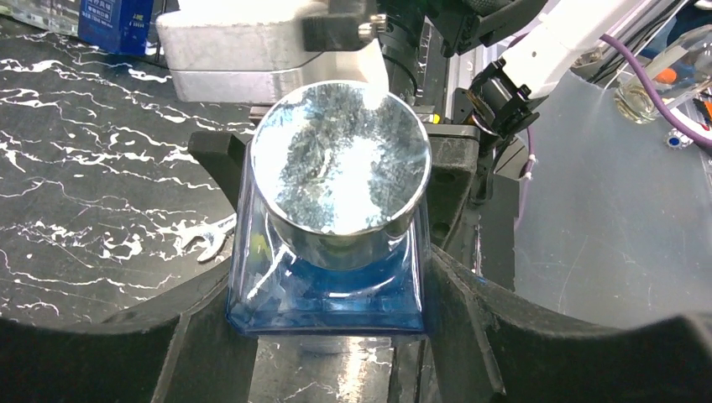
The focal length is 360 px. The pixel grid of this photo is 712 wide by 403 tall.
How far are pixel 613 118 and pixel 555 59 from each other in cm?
39.6

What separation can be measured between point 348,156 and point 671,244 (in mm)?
724

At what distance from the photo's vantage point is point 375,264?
9.3cm

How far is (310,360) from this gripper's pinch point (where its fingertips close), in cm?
29.6

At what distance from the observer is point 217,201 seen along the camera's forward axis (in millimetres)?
452

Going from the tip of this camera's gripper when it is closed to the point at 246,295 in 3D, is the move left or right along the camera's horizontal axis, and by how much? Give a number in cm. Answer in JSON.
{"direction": "left", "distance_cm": 2.4}

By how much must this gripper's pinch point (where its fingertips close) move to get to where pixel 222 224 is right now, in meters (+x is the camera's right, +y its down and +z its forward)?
(-0.152, 0.006, 0.291)

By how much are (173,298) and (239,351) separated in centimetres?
3.0

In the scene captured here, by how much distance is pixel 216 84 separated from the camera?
10.6 centimetres

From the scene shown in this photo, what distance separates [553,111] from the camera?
651 millimetres

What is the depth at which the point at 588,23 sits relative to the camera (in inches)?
14.03

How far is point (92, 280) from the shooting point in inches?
15.27

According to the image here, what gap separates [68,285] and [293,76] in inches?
16.33

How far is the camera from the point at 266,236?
98 mm

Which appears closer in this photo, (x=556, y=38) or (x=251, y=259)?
(x=251, y=259)

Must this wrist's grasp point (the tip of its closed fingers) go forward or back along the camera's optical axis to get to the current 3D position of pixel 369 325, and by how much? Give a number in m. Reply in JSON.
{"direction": "back", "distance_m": 0.056}

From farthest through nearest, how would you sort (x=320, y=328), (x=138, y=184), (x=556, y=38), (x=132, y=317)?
(x=138, y=184) > (x=556, y=38) > (x=320, y=328) > (x=132, y=317)

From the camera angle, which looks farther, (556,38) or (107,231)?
(107,231)

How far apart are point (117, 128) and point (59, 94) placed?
9.2 cm

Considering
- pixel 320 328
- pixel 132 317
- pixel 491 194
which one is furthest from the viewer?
pixel 491 194

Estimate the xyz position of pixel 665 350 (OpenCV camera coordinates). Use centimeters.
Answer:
(3.4, 1.6, 3.8)

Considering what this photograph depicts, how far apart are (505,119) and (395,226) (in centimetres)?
44.2

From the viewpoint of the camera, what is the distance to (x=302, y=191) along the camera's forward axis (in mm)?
73

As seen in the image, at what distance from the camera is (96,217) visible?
1.362ft

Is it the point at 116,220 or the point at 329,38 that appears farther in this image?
the point at 116,220

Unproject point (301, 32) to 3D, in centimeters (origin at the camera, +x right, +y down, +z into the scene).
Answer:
(-1.3, -4.6, 9.6)

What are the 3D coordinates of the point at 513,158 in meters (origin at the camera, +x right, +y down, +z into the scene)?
(0.261, -0.074, 0.576)
